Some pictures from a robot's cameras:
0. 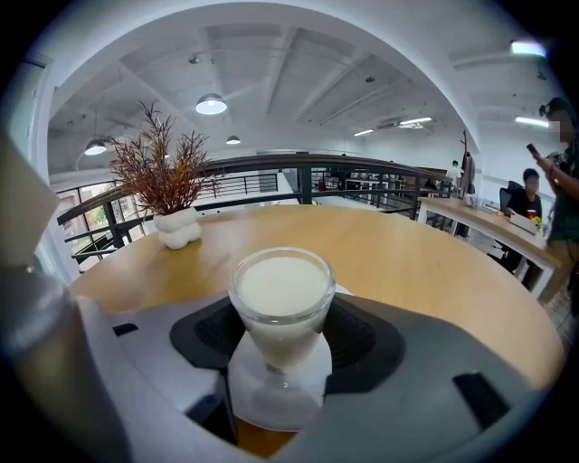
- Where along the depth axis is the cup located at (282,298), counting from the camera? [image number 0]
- 0.06 m.
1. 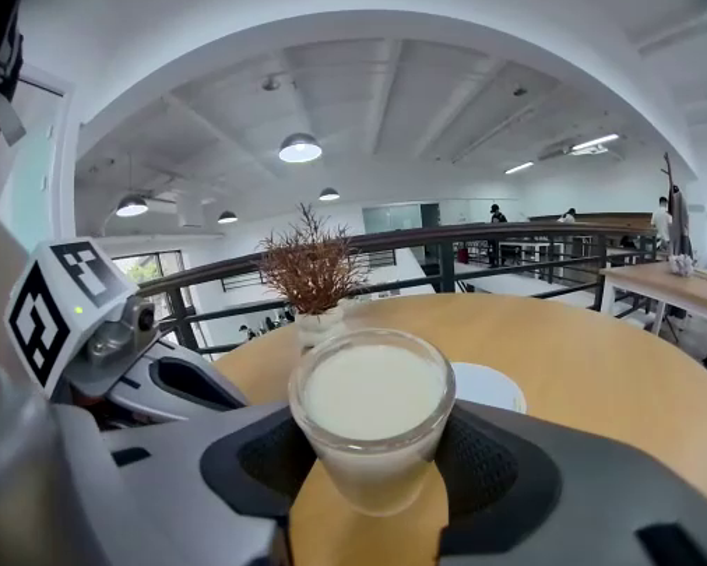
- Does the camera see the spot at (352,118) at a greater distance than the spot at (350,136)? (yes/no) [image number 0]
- No
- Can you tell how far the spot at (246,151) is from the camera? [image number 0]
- 4.71 m.
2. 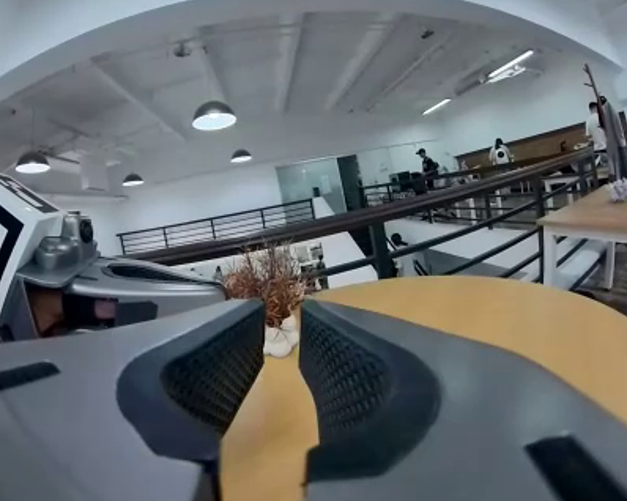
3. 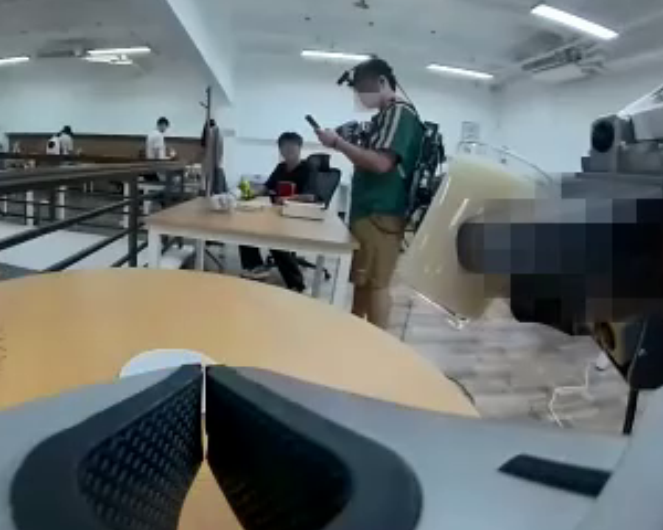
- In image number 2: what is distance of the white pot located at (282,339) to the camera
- About 0.53 m from the camera.
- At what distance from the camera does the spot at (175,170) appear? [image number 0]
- Maybe 0.19 m.
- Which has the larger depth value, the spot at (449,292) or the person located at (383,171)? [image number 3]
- Farther: the person located at (383,171)
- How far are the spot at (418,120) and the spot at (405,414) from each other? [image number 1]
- It's about 5.35 m.
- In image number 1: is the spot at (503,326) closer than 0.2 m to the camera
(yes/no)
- No
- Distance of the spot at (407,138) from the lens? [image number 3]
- I'd estimate 1.69 m.
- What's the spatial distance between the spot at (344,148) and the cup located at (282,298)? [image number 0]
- Around 7.03 m.
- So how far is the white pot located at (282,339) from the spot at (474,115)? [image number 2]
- Best guess: 6.65 m.
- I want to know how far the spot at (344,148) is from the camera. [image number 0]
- I'd estimate 5.48 m.
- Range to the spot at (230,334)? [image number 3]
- 0.58 m, roughly.
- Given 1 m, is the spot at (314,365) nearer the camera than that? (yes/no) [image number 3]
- Yes
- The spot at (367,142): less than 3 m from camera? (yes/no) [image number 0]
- No
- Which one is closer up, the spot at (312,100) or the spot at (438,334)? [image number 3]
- Looks like the spot at (438,334).
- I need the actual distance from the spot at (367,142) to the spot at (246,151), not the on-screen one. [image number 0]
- They're about 5.21 m apart.
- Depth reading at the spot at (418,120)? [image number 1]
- 3.84 m from the camera.
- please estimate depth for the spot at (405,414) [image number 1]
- Depth: 0.06 m.
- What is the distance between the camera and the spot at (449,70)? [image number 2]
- I'd say 4.13 m.
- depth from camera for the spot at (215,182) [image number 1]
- 4.88 m.
